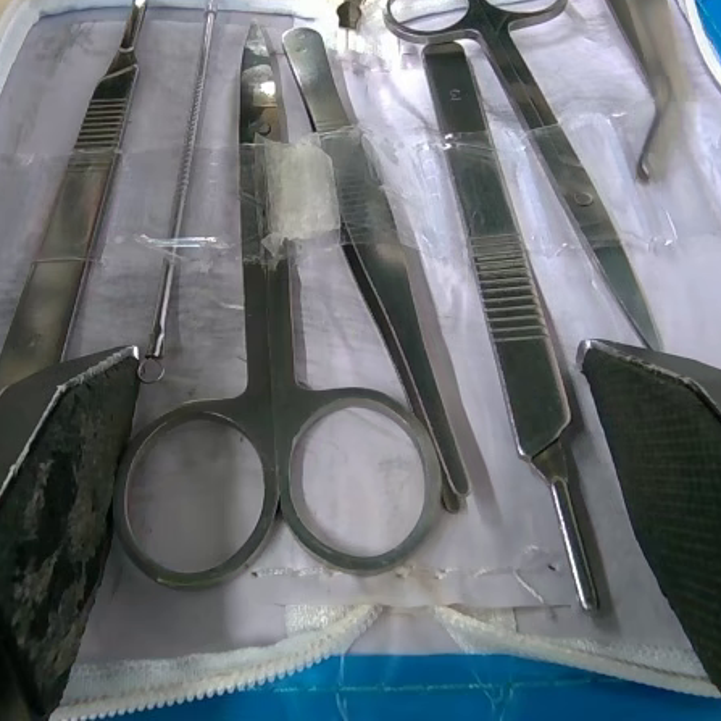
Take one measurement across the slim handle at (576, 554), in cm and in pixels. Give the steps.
Actual size ≈ 1.8 cm
Opposite edges: (557, 478), (591, 609)
Apparent size = √((591 − 557)² + (609 − 478)²) = 135 px
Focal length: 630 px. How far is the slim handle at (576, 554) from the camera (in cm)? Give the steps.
Distance = focal length × actual size ÷ apparent size = 630 × 1.8 ÷ 135 = 8.4 cm
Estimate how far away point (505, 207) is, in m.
0.12
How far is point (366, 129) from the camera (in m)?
0.14
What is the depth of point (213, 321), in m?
0.11
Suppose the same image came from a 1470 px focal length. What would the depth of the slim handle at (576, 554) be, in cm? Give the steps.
Distance = focal length × actual size ÷ apparent size = 1470 × 1.8 ÷ 135 = 19.6 cm
